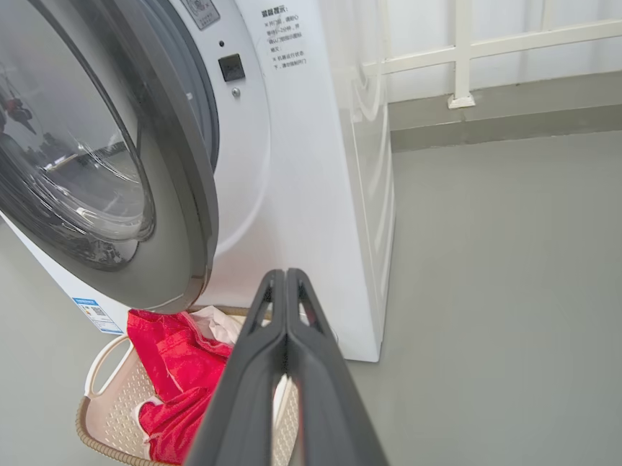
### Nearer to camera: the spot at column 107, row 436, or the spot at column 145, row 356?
The spot at column 107, row 436.

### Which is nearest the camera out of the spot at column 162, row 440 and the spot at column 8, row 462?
The spot at column 162, row 440.

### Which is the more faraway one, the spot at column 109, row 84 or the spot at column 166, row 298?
The spot at column 166, row 298.

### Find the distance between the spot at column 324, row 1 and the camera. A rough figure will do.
0.30 metres.

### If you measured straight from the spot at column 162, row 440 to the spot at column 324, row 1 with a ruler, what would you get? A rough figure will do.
0.53 metres.

